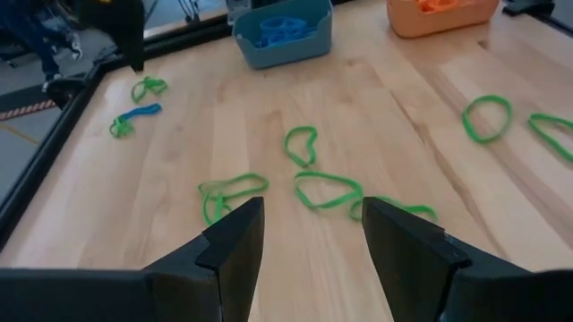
Relative to the jaws, the side-to-side position of the teal basket at (263, 55) is 5 cm left.
Before approaching the orange basket at (421, 17), the arm must first move 17 cm right and 11 cm up.
In image space, the end effector points at the teal basket at (263, 55) after moving up.
The forward offset of the teal basket at (263, 55) from the gripper's fingertips along the approach axis is 38 cm.
